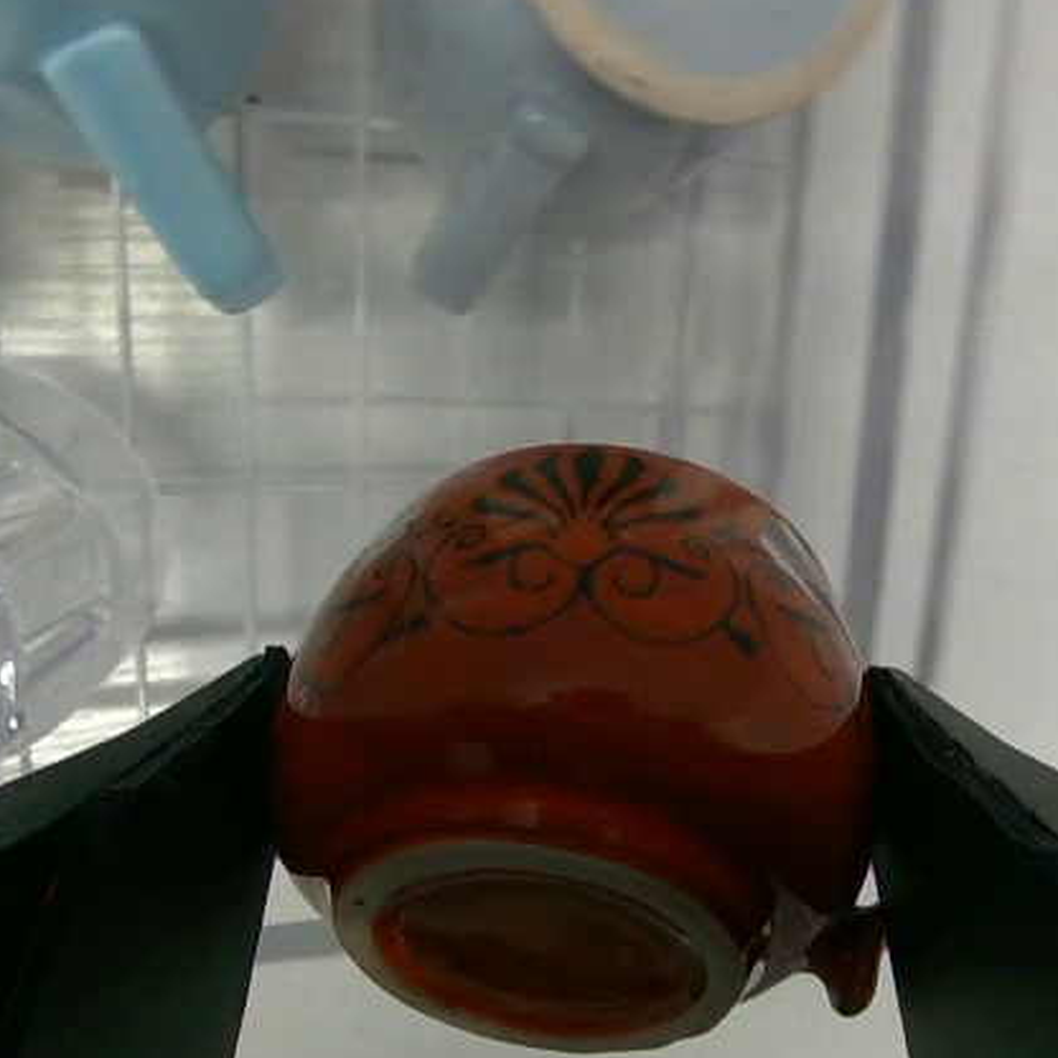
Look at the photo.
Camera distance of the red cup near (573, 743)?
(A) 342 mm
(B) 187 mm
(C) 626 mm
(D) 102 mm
D
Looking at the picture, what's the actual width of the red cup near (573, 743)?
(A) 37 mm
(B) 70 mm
B
